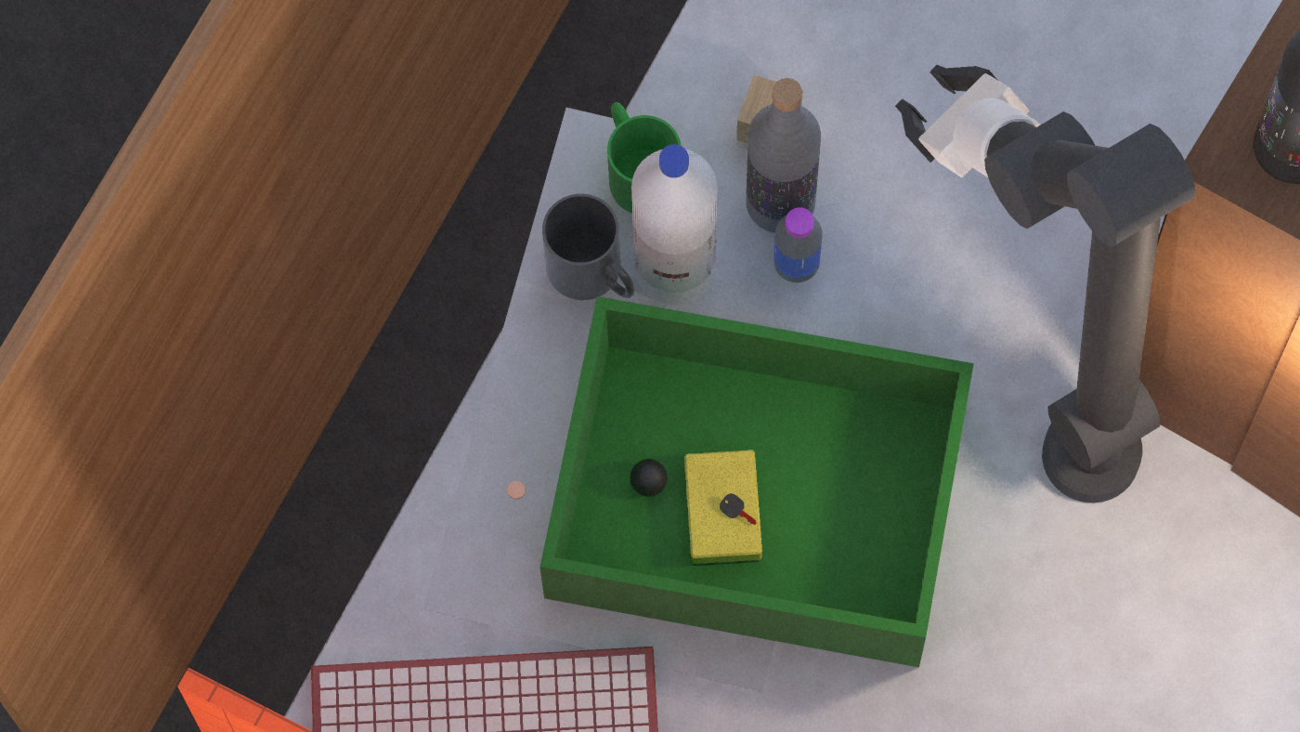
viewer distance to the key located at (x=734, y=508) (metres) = 3.95
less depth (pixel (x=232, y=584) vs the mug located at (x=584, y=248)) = mug located at (x=584, y=248)
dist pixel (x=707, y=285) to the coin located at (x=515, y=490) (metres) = 0.30
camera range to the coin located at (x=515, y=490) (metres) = 4.00
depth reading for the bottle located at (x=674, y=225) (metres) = 3.85
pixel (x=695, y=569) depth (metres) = 3.97
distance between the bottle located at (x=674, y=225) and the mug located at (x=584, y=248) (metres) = 0.26
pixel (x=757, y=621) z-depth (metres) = 3.89
